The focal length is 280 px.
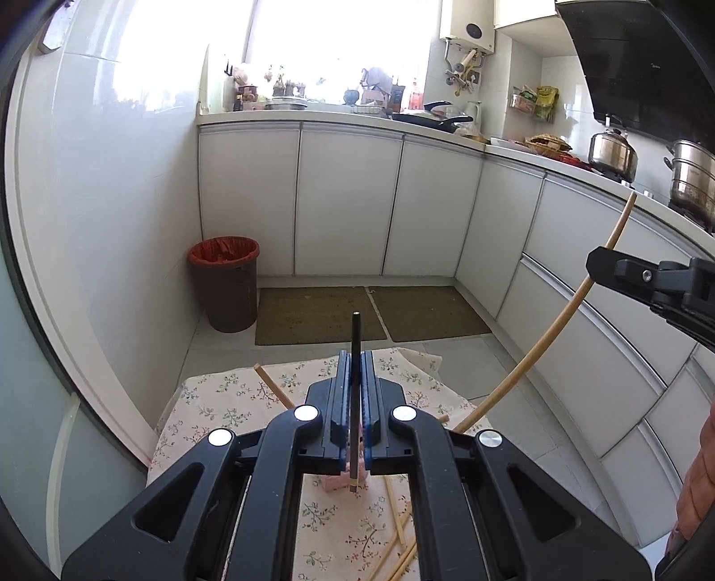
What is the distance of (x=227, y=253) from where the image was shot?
0.980 m

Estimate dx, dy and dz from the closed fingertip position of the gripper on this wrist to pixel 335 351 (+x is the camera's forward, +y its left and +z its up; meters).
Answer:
(0.818, 0.075, -0.173)

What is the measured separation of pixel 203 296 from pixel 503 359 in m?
1.178

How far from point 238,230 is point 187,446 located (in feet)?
2.878

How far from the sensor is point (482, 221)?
3.686 ft

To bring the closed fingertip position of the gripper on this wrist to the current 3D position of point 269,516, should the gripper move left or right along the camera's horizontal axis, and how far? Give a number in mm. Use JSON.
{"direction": "left", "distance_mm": 18}

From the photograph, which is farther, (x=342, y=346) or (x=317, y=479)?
(x=342, y=346)

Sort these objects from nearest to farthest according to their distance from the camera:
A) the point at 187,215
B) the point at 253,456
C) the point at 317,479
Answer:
1. the point at 253,456
2. the point at 317,479
3. the point at 187,215

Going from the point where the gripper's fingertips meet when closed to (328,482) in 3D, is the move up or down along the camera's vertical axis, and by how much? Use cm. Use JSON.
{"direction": "down", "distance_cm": 21.7}

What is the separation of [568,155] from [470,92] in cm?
77.4

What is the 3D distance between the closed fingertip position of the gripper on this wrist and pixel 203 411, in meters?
0.423

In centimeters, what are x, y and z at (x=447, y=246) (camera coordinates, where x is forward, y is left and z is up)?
(127.0, -43.7, 21.9)

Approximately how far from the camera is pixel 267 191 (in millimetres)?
967

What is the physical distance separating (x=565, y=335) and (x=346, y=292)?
93.3 centimetres

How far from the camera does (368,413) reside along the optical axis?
79 millimetres

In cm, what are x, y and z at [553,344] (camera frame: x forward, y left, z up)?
(74.7, -66.3, -17.5)

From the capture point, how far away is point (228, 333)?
95.1 centimetres

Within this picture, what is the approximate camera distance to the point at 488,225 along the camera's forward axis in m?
1.086

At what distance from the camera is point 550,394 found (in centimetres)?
75.6

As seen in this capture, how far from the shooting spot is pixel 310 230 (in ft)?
3.597

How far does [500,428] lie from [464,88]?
71.55 inches

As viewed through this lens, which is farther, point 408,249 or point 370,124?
point 408,249

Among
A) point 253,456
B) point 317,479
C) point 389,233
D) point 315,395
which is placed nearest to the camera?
point 253,456

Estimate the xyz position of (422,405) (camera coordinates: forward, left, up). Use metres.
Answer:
(0.485, -0.125, -0.215)

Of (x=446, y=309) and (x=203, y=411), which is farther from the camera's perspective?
(x=446, y=309)

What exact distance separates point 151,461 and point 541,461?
3.224 feet

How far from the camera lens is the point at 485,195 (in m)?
1.083
